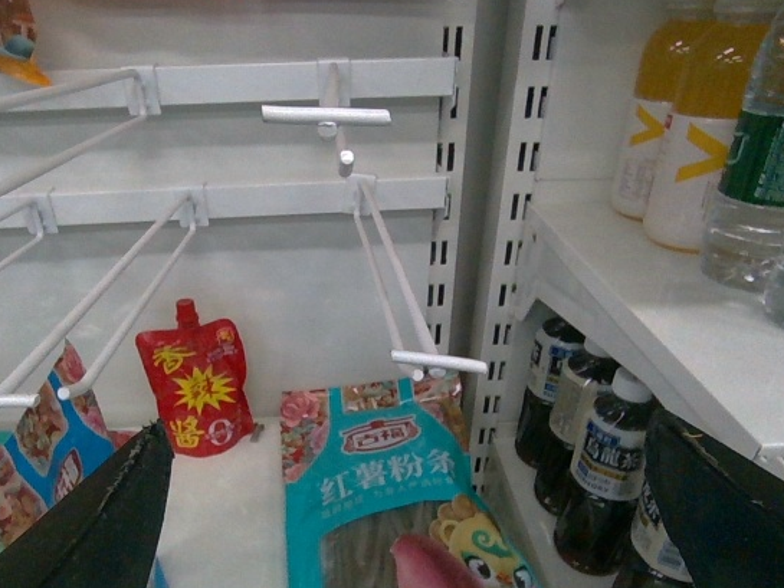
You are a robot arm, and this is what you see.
fingertips to the teal noodle bag near (397,536) - 0.382 m
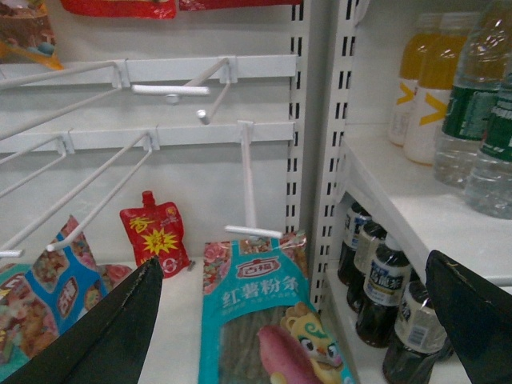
fingertips to the teal snack bag near (268,321) - 0.377 m
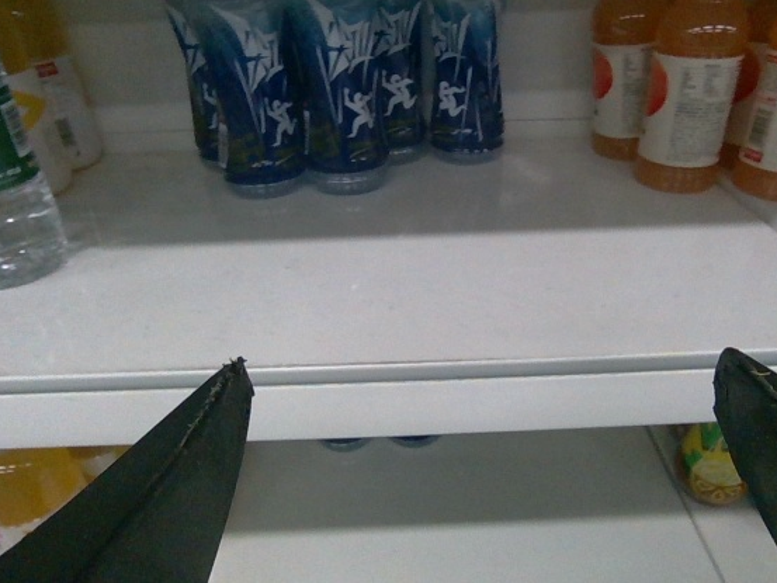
fingertips to the green label near (2,177) - 0.344 m
